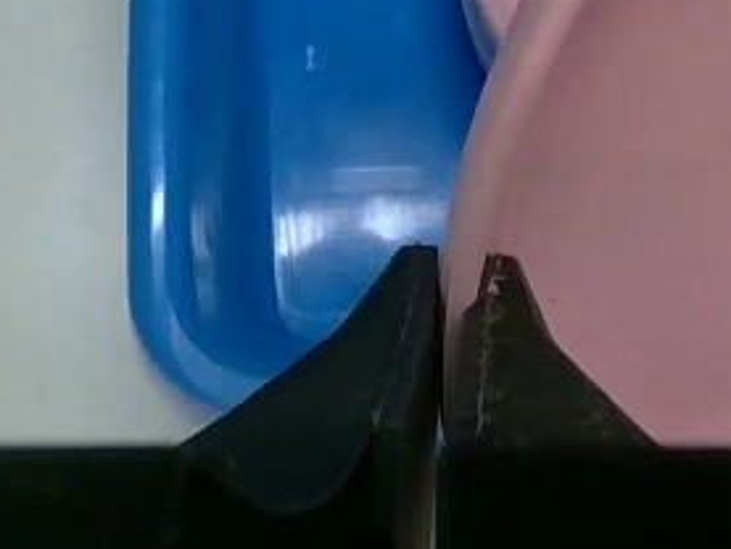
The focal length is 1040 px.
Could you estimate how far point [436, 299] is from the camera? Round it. 13 centimetres.
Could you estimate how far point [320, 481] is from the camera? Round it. 7 centimetres.
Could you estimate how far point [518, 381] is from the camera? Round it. 10 centimetres.
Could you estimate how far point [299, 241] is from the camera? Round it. 44 centimetres.
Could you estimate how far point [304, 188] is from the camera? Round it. 44 centimetres.
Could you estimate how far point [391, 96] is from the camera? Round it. 45 centimetres.
